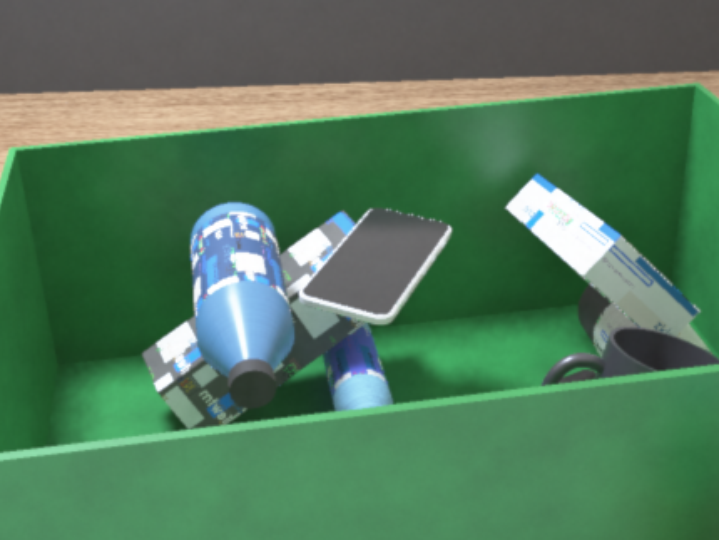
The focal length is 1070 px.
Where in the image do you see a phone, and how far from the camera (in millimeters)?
[377, 266], 810 millimeters

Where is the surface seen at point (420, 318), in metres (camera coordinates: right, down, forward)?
(0.058, 0.046, 1.025)

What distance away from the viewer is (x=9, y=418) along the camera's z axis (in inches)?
29.57

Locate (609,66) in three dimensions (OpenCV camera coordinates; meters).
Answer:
(0.367, -0.300, 1.571)

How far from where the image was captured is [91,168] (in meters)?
0.891

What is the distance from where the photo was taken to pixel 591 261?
797 millimetres

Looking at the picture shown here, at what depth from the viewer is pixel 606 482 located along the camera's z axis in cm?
62.0

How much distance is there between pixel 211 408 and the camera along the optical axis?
87.0 centimetres

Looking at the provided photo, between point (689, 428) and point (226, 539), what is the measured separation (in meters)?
0.264

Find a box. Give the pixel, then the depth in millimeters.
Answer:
[602,258], 794 millimeters

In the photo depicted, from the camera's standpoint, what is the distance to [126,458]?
1.823 feet

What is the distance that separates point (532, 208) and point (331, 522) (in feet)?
1.315

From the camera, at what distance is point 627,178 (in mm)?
984

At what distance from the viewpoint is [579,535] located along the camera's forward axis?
25.12 inches
